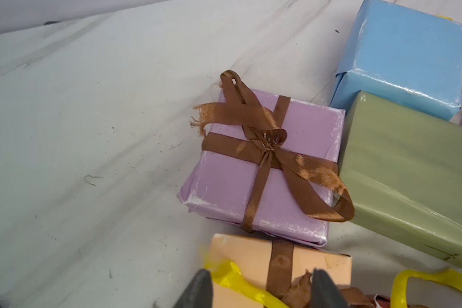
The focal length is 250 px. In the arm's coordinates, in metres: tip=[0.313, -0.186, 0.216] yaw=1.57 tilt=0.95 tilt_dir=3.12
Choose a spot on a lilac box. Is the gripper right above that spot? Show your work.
Lilac box: at (232, 178)
Spot straight below the gripper: (260, 282)
Offset right in the picture ≈ -0.028 m
Offset up in the picture ≈ 0.082 m
Picture right, in the arm's axes = (cos(yaw), sin(yaw)) = (cos(1.57), sin(1.57)) = (0.001, 1.000)
Picture up, in the arm's axes = (-sin(yaw), cos(yaw)) = (-1.000, 0.001)
Move = offset right · picture right + offset up · picture up = -0.028 · (0.001, 1.000) + 0.082 · (-1.000, 0.001) = (-0.082, -0.028) m
Goal = tip + move = (0.313, -0.186) + (-0.082, -0.028) = (0.231, -0.214) m
Length of the move = √((-0.082)² + (-0.028)²) = 0.087 m
Lined up (within 0.02 m)? 0.087 ≥ 0.02, so no
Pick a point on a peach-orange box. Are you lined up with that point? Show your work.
Peach-orange box: at (243, 307)
Spot straight below the gripper: (260, 282)
Offset right in the picture ≈ -0.014 m
Offset up in the picture ≈ -0.017 m
Picture right, in the arm's axes = (cos(yaw), sin(yaw)) = (cos(1.57), sin(1.57)) = (0.001, 1.000)
Picture up, in the arm's axes = (-sin(yaw), cos(yaw)) = (-1.000, 0.001)
Move = offset right · picture right + offset up · picture up = -0.014 · (0.001, 1.000) + (-0.017) · (-1.000, 0.001) = (0.017, -0.014) m
Goal = tip + move = (0.313, -0.186) + (0.017, -0.014) = (0.330, -0.200) m
Length of the move = √(0.017² + (-0.014)²) = 0.022 m
Lined up (within 0.02 m)? 0.022 ≥ 0.02, so no
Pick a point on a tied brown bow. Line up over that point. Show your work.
Tied brown bow: at (266, 145)
Spot straight below the gripper: (260, 282)
Offset right in the picture ≈ 0.004 m
Offset up in the picture ≈ 0.111 m
Picture right, in the arm's axes = (cos(yaw), sin(yaw)) = (cos(1.57), sin(1.57)) = (0.001, 1.000)
Picture up, in the arm's axes = (-sin(yaw), cos(yaw)) = (-1.000, 0.001)
Move = offset right · picture right + offset up · picture up = 0.004 · (0.001, 1.000) + 0.111 · (-1.000, 0.001) = (-0.111, 0.004) m
Goal = tip + move = (0.313, -0.186) + (-0.111, 0.004) = (0.202, -0.182) m
Length of the move = √((-0.111)² + 0.004²) = 0.111 m
Already lined up (within 0.02 m)? 0.111 ≥ 0.02, so no
